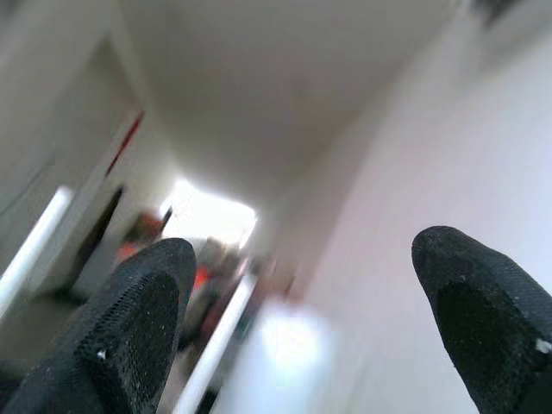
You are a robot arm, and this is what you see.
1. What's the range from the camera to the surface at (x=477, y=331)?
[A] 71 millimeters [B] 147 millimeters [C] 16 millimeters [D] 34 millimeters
A
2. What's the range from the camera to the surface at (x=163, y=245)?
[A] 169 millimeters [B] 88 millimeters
B
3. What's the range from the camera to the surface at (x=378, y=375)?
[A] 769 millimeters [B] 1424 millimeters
A
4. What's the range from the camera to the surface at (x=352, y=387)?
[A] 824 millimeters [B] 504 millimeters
A
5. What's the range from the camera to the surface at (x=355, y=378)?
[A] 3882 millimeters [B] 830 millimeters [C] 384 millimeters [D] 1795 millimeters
B
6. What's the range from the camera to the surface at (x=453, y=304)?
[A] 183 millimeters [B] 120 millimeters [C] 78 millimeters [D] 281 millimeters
C
